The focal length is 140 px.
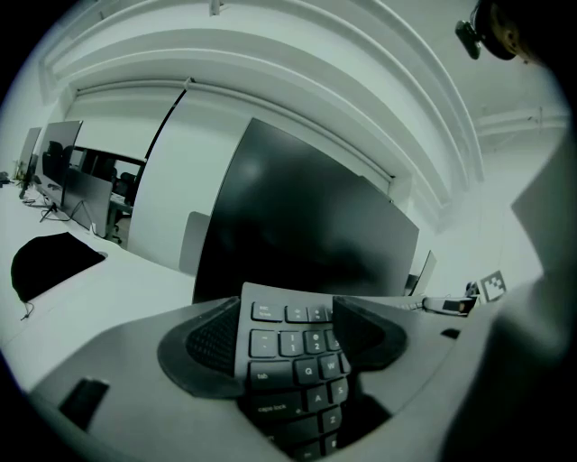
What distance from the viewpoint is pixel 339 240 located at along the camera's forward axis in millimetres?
219

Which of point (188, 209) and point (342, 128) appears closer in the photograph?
point (188, 209)

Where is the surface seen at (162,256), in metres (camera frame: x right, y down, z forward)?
(-0.719, 0.151, 0.615)

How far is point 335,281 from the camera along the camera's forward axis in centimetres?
22.6

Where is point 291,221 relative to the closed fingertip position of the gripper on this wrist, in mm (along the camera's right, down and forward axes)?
(-2, -66, 78)

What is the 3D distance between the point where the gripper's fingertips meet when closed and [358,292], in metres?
0.214

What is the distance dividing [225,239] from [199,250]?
0.364 meters

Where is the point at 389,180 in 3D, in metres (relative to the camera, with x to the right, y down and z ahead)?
(0.900, -0.450, 1.006)

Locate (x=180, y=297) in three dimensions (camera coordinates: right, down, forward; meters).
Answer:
(-0.325, 0.204, 0.327)

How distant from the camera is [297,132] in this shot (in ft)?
2.532

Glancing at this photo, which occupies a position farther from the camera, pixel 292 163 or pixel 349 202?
pixel 349 202

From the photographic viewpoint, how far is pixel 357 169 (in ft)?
3.039

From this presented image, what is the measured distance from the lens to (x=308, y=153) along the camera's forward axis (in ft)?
0.613

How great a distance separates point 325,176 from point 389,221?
0.645 ft

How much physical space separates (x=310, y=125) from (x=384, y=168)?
71.1 centimetres

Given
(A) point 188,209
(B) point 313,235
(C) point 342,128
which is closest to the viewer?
(B) point 313,235

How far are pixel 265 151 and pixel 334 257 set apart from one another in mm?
193

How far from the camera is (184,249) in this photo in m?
0.417

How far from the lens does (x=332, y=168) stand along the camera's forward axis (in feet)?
0.665

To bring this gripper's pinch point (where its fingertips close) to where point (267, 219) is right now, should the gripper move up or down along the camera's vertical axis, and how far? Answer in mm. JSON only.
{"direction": "up", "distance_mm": 68}

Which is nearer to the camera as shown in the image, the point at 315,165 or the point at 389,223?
the point at 315,165

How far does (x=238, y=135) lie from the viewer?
0.673 meters

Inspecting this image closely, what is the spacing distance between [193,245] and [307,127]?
0.956 meters

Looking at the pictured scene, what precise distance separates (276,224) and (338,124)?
3.090ft

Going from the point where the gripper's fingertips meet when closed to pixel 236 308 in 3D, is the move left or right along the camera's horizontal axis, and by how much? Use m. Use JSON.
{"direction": "left", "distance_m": 0.041}

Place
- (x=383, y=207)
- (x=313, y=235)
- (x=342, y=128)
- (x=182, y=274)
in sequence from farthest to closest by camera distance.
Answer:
1. (x=342, y=128)
2. (x=182, y=274)
3. (x=383, y=207)
4. (x=313, y=235)

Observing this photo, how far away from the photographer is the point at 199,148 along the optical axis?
0.621 metres
